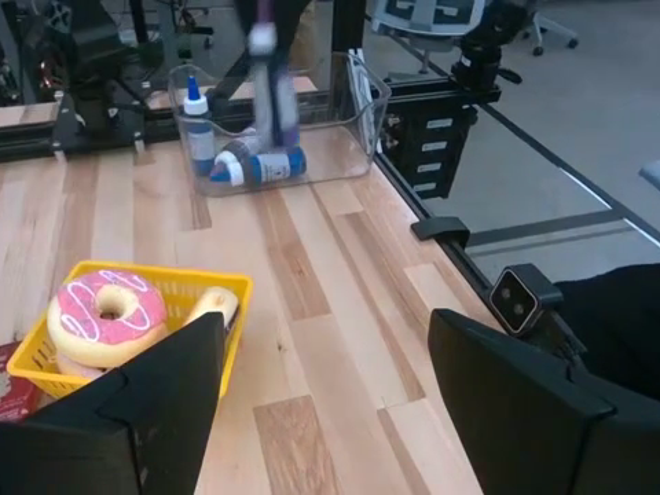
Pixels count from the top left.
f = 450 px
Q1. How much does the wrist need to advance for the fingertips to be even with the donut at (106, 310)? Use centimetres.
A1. 20.7 centimetres

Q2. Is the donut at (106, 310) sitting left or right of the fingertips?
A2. Left

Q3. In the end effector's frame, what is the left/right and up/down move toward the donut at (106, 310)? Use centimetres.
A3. 15.3 centimetres to the left, then 10.2 centimetres down

